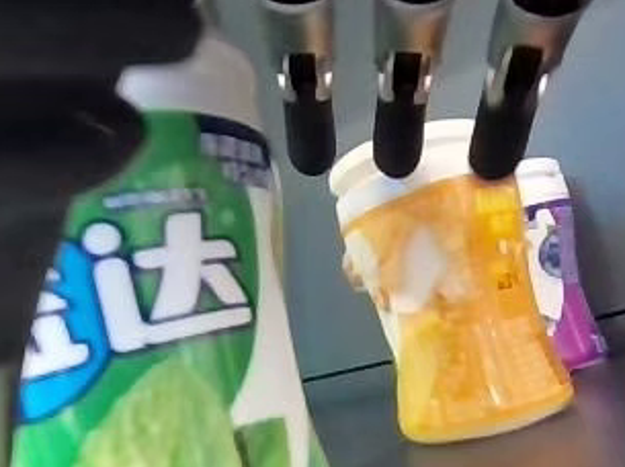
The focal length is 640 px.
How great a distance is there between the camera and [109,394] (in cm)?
9.0

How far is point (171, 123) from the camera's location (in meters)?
0.096

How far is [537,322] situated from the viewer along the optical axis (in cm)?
18.6

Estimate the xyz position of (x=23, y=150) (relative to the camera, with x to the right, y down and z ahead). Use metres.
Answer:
(-0.024, -0.007, 0.055)

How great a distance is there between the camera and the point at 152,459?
89 mm

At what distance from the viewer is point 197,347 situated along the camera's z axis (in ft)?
0.310

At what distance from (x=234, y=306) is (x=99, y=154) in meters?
0.043

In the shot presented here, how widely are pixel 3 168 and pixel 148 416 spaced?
0.047 m

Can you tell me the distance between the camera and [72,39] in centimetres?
5.3

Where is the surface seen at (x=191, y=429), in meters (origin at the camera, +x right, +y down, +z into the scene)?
(-0.017, 0.028, 0.091)

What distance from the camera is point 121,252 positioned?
92 millimetres

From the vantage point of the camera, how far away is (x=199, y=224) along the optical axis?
0.097 meters

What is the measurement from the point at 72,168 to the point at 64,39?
12mm

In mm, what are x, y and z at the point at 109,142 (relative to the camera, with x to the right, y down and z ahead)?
(-19, -8, 62)

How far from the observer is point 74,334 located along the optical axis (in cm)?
9.0
